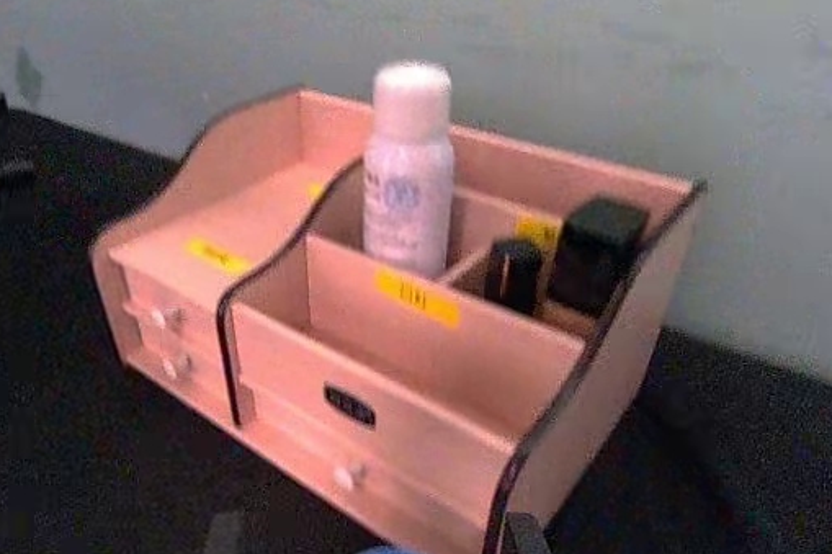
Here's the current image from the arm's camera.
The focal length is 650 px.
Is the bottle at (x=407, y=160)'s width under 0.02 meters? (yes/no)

No

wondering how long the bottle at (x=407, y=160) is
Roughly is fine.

10 centimeters

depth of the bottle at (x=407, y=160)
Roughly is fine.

30 centimeters

